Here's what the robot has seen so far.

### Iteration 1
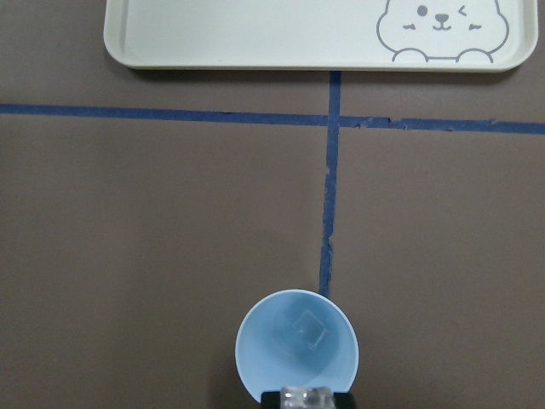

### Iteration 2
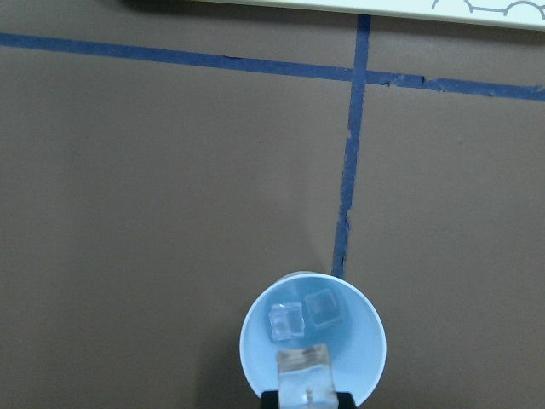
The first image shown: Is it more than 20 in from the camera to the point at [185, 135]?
no
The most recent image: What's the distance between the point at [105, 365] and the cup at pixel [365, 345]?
7.5 in
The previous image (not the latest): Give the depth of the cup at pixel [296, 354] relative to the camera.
12.5 in
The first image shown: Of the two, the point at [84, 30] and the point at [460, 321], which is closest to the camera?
the point at [460, 321]
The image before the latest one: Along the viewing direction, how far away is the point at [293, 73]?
14.0 in
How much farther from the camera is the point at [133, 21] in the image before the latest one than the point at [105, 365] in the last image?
3.3 in
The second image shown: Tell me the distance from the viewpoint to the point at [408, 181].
11.5 in
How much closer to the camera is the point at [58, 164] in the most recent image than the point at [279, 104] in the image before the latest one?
2.2 in
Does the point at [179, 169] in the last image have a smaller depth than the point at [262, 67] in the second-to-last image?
yes
